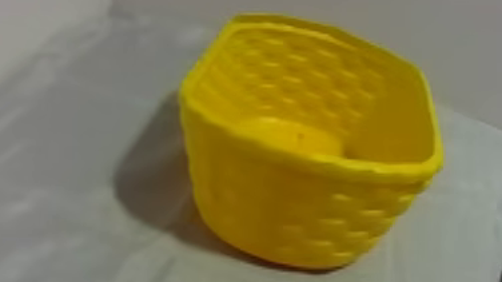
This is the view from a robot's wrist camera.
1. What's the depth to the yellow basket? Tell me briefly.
About 53.8 centimeters.
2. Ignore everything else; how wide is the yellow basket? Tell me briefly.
roughly 17.5 centimeters
